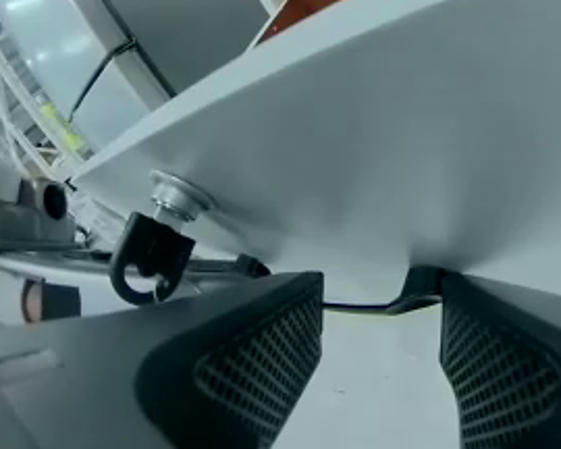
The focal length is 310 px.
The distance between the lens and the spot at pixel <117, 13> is 454 mm.
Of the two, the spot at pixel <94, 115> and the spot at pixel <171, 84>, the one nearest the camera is the spot at pixel <171, 84>.
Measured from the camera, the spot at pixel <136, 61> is 487 mm away.
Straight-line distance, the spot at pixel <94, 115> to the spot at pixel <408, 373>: 823 mm.
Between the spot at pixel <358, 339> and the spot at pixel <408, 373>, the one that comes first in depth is the spot at pixel <408, 373>.
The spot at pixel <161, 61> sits 517 mm from the camera.
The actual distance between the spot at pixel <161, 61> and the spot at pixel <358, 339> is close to 663 mm.
